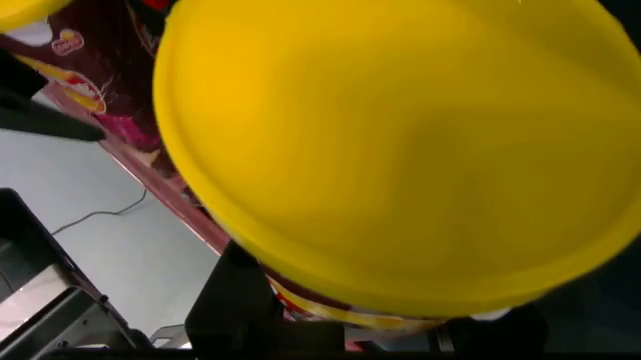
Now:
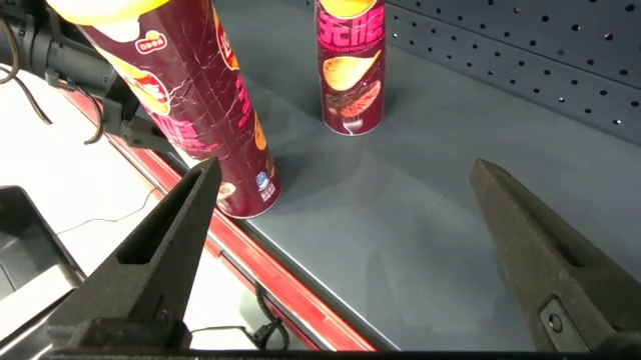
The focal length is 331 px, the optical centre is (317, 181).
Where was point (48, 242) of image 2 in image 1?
[42, 242]
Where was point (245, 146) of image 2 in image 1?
moved
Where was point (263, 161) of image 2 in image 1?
hidden
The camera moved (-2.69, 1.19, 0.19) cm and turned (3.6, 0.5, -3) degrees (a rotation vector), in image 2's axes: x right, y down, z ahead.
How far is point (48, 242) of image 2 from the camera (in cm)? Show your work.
In image 1: (42, 242)
Lens distortion: small
With the camera's turn undone = (42, 242) rotated by (-3.6, -0.5, 3) degrees = (30, 249)
Parallax in x = 30 - 48 = -18 px
Pixels from centre = 30 - 317 = -287 px
Depth = (focal length * move right - pixels from centre * move ahead) / parallax = (331 * (-2.69) - (-287) * 0.19) / (-18) = (-890.39 - (-54.53)) / (-18) = -835.86 / (-18) = 46.4 cm
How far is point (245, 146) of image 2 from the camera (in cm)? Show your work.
In image 1: it moved, so can't triangulate
Depth by eye ~ 22.0 cm
